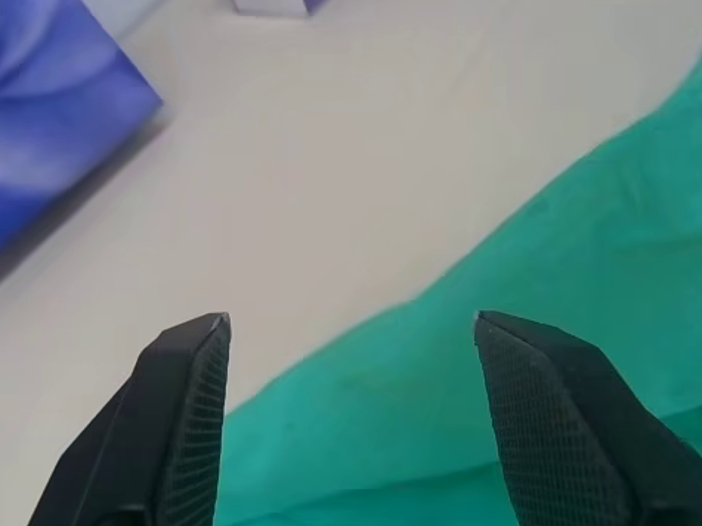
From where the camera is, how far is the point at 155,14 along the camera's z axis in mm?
599

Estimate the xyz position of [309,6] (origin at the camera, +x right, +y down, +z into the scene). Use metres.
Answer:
(-0.037, -0.225, 0.513)

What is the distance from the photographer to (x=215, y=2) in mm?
594

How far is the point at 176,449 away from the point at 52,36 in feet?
1.329

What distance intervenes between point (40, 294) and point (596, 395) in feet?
1.202

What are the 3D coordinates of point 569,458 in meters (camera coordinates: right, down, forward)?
(0.026, 0.023, 0.071)

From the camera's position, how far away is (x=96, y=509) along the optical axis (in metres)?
0.057

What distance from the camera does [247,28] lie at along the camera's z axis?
1.760 feet

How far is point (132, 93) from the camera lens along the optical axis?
0.413 m

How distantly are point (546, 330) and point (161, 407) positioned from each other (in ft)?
0.186

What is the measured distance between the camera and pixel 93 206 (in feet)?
1.327

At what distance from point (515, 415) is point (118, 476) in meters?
0.057

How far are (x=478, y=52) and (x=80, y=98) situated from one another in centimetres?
27.7

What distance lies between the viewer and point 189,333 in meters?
0.085

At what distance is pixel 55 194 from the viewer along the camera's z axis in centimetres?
37.9

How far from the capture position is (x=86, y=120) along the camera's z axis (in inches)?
15.42

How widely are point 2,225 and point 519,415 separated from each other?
0.369 m

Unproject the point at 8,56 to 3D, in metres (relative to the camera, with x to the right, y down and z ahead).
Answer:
(-0.223, -0.135, 0.362)
